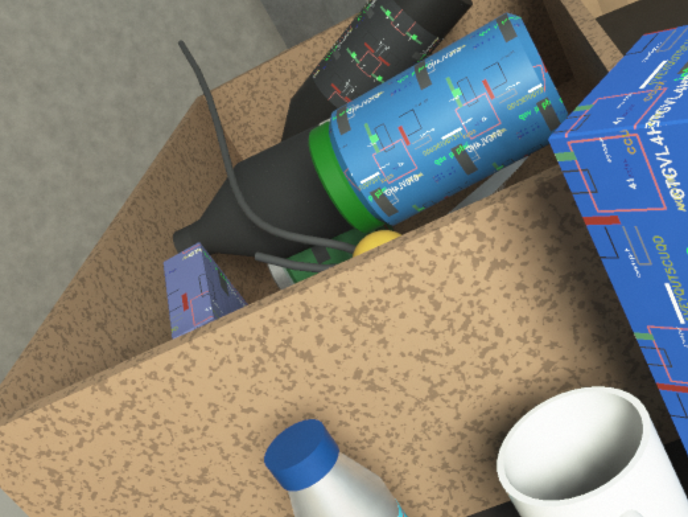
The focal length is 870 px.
- The spot at pixel (344,332) and the bottle at (382,40): which of them is farther from the lens?
- The bottle at (382,40)
- Along the viewing direction, how far away is the spot at pixel (676,222)? Roughly is fine. Say it as you would aloud.
- Twenty-seven centimetres
- The spot at pixel (538,198) further away than the spot at pixel (366,230)?
- No
- What's nearer the camera in this picture, the spot at pixel (605,283) or the spot at pixel (291,275)?
- The spot at pixel (605,283)
- What's the depth of the spot at pixel (373,11) in this frame? Roughly is fine. Say it as you would aloud.
- Eighty-one centimetres
- Say how far the bottle at (382,40) is from the spot at pixel (291,275). Roughly is fine. Say it as you would aloud.
- Twenty-three centimetres
